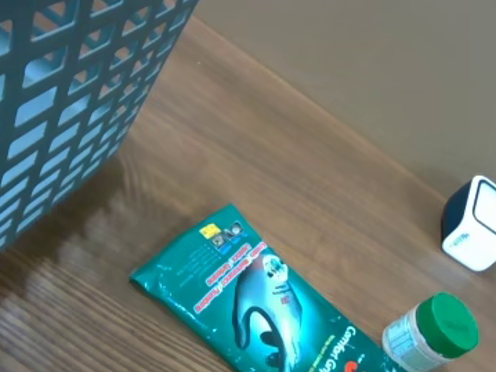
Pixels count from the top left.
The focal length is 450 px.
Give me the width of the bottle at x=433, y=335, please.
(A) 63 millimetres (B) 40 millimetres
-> A
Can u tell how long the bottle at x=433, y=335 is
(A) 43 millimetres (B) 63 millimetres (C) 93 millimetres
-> C
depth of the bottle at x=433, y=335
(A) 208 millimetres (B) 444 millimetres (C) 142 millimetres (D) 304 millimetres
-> B
